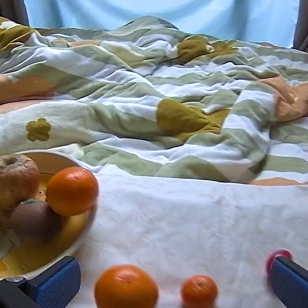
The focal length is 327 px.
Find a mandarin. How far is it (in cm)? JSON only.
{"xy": [198, 291], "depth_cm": 28.4}
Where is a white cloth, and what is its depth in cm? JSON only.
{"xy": [235, 216], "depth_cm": 37.6}
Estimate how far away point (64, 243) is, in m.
0.335
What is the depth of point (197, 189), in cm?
41.3
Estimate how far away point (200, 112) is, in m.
0.830
